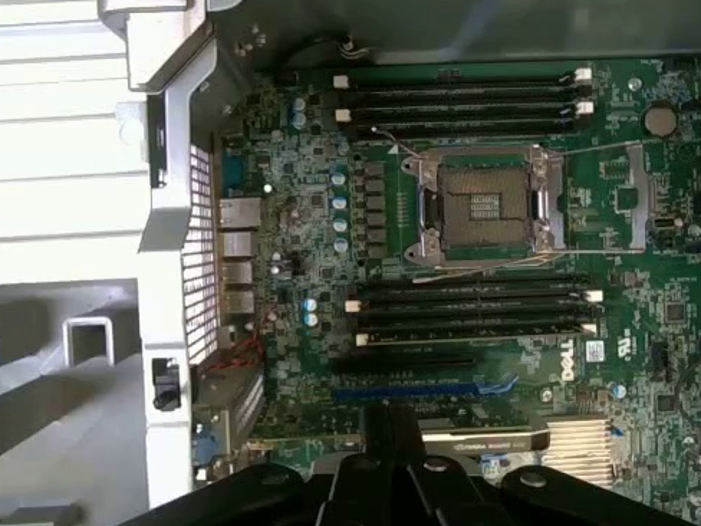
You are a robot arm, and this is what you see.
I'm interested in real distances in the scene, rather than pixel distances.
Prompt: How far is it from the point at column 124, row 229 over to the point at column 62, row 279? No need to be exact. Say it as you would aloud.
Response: Five centimetres

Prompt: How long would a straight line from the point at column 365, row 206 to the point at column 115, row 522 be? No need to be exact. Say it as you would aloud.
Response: Twenty-six centimetres

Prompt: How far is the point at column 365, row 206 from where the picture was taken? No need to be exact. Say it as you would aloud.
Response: Thirty-six centimetres

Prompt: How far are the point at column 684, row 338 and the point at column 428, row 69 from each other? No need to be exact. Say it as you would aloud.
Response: Twenty-four centimetres

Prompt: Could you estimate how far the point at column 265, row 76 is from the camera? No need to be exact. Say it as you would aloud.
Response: Thirty-five centimetres

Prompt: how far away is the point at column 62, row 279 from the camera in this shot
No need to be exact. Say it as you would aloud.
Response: Thirty-seven centimetres

